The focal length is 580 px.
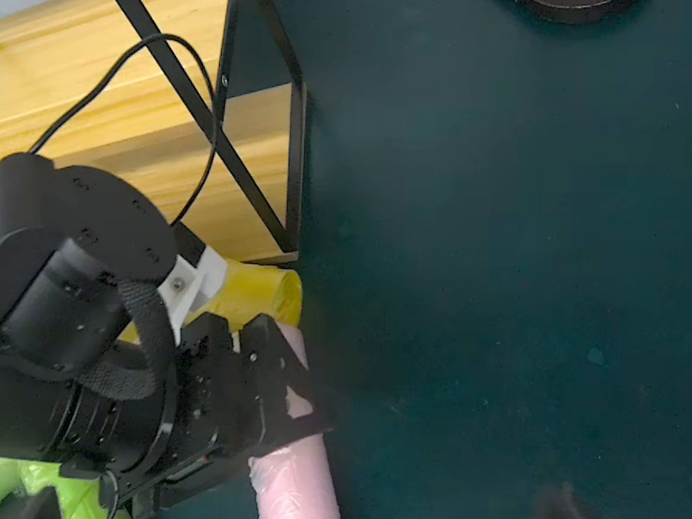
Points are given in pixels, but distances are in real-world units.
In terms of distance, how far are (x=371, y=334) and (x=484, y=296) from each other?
87mm

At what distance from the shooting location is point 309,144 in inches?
21.91

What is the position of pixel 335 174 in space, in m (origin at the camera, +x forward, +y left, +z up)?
(0.531, 0.011, 0.076)

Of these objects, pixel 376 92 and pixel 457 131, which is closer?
pixel 457 131

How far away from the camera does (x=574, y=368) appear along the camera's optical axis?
0.407 meters

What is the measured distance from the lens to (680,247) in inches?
16.79

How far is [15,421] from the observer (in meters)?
0.233

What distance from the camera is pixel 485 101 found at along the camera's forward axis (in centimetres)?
52.8

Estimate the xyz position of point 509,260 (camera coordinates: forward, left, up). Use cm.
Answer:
(45.2, -11.9, 0.2)

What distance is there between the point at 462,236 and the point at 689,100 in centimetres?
20.1

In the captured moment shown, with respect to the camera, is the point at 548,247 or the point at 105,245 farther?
the point at 548,247

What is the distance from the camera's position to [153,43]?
307 mm

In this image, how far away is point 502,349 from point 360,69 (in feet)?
0.997

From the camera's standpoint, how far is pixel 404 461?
405 mm

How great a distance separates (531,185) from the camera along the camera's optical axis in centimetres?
47.7

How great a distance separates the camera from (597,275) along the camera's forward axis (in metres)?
0.432

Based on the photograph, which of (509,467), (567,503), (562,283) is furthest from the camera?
(562,283)

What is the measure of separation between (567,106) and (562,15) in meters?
0.096

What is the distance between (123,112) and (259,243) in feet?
0.551

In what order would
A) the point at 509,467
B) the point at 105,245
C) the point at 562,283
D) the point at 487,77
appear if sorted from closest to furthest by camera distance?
1. the point at 105,245
2. the point at 509,467
3. the point at 562,283
4. the point at 487,77

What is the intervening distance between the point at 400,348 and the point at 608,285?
0.148 m

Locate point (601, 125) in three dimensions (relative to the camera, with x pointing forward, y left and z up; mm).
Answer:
(487, -203, 104)
